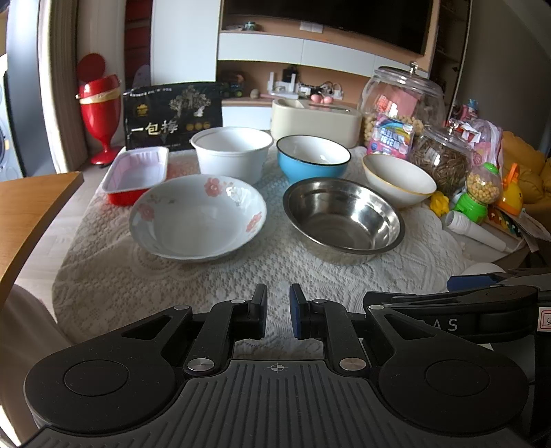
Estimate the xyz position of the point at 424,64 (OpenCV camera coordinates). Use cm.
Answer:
(130.6, -143.9, 164.4)

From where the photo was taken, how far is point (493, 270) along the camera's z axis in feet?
0.941

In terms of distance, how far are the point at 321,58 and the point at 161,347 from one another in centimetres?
195.9

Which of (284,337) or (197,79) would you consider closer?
(284,337)

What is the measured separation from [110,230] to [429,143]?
65.4cm

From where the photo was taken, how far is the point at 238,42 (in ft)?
4.459

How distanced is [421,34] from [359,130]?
6.465 feet

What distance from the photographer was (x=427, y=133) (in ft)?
1.590

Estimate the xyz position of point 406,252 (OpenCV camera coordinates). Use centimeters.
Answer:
(20.3, 3.8, 36.4)

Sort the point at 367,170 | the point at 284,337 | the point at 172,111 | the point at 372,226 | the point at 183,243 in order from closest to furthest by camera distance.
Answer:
the point at 284,337 < the point at 183,243 < the point at 372,226 < the point at 367,170 < the point at 172,111

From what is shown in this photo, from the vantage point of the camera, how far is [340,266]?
0.331 meters

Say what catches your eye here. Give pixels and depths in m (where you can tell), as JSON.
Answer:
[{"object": "white tub", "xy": [232, 153], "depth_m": 0.382}, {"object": "floral bowl", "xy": [198, 215], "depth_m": 0.374}, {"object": "steel bowl", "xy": [344, 219], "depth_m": 0.399}, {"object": "lace cloth", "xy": [241, 272]}, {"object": "red tray", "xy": [136, 174], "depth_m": 0.464}]

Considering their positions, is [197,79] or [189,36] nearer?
[189,36]

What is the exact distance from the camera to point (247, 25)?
1.371 metres

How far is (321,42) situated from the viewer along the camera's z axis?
1.443 metres

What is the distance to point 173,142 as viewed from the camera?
0.539 meters

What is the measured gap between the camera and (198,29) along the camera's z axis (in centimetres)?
122.8

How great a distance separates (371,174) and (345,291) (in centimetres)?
21.8
